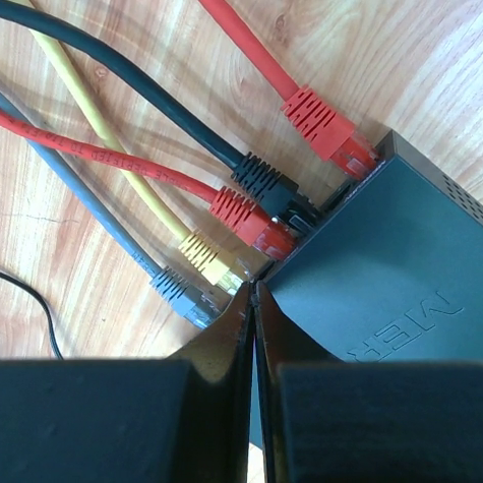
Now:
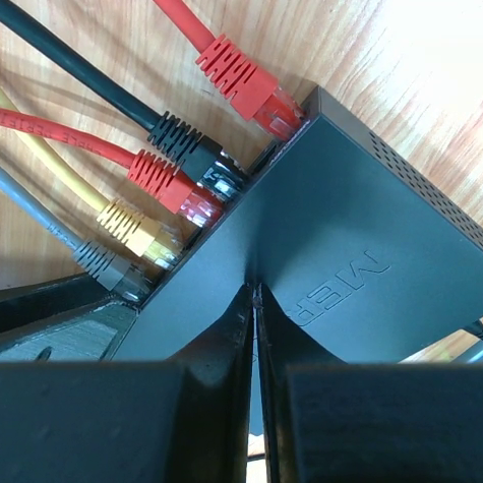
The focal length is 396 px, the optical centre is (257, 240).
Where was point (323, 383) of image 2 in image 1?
on the gripper
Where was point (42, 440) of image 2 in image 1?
on the gripper
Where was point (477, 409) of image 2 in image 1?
on the gripper
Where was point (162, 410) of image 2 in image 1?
on the gripper
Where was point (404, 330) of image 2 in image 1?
hidden
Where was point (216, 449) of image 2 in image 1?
on the gripper
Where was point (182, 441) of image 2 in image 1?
on the gripper
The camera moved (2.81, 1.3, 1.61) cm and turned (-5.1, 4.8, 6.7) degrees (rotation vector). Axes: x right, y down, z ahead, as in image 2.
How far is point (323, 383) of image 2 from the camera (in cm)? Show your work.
Match in image 1: it moves with the camera, so can't triangulate
Depth ~ 3.2 cm
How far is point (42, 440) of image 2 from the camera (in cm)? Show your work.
Match in image 1: it moves with the camera, so can't triangulate
Depth ~ 3.0 cm
